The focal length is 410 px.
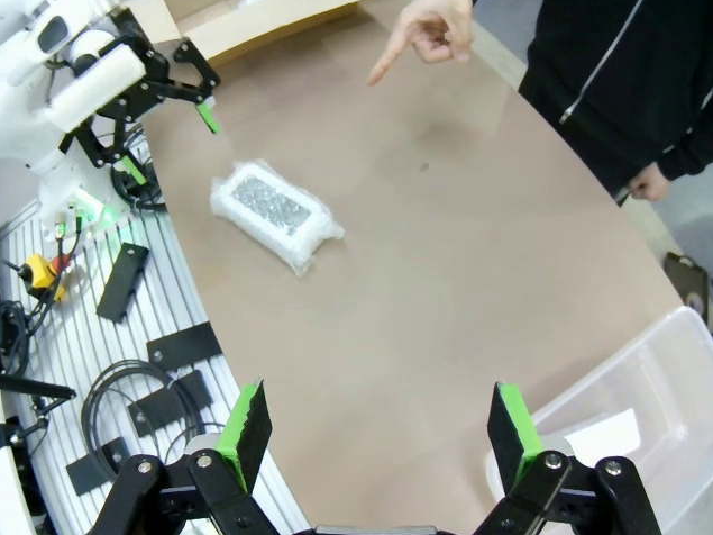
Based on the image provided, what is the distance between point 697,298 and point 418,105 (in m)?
1.231

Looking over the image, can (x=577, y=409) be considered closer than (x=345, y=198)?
Yes

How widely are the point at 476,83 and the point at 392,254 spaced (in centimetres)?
31.9

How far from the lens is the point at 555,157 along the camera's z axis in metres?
0.535

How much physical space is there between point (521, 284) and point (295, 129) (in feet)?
1.247

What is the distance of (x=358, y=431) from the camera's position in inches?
16.74

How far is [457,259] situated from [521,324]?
0.111m

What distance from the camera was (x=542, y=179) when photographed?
52.5 cm

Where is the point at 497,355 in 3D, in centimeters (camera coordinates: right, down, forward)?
(16.4, 10.1, 44.8)

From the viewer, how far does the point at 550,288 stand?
0.472 metres

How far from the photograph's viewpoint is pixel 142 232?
0.571 meters

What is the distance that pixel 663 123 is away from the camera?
1.513 ft

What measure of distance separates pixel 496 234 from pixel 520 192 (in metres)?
0.075

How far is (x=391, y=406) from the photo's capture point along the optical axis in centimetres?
43.2

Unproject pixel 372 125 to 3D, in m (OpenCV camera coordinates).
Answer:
(0.023, -0.204, 0.564)

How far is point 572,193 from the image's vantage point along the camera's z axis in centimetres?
51.6

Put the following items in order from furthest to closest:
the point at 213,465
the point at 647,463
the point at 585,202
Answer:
the point at 585,202 > the point at 647,463 > the point at 213,465

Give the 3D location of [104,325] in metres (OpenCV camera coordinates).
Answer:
(-0.371, 0.083, 0.523)

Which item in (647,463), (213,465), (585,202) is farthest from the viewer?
(585,202)

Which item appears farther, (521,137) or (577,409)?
(521,137)

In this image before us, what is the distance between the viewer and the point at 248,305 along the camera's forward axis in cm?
48.7

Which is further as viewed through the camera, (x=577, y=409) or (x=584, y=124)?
(x=584, y=124)

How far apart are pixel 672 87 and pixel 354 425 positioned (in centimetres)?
61.1
